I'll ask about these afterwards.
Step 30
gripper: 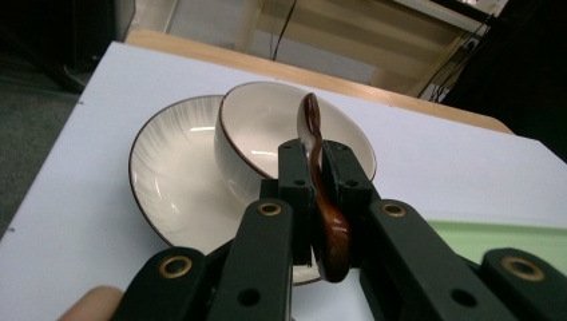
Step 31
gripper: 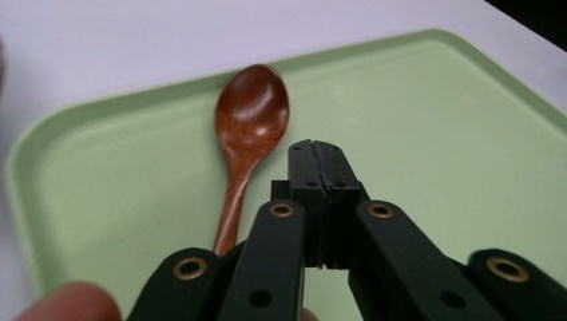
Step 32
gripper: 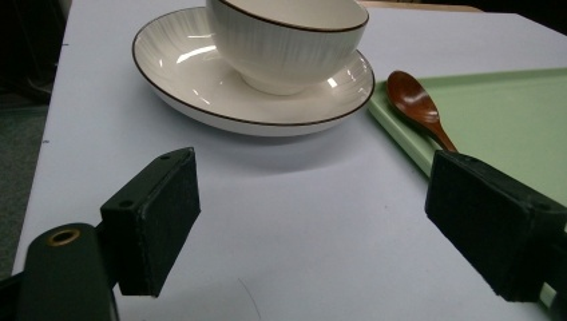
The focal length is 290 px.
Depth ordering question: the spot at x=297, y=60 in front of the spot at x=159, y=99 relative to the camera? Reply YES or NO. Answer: YES
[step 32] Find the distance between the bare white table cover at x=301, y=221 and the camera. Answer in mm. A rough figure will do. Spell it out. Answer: One hundred sixty-four millimetres
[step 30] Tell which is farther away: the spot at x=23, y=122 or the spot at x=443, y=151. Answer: The spot at x=23, y=122
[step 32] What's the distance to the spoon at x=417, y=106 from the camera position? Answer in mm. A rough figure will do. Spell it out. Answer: Two hundred forty-nine millimetres
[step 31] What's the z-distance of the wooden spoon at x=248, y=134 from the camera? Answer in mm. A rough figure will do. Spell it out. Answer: One hundred sixty millimetres
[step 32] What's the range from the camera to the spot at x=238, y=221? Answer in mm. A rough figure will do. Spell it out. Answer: One hundred fifty-eight millimetres
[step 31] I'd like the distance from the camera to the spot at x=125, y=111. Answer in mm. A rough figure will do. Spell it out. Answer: One hundred fifty-six millimetres
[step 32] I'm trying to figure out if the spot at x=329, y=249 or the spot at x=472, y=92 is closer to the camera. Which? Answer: The spot at x=329, y=249
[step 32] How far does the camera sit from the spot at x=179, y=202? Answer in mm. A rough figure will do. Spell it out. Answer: Eighty-five millimetres
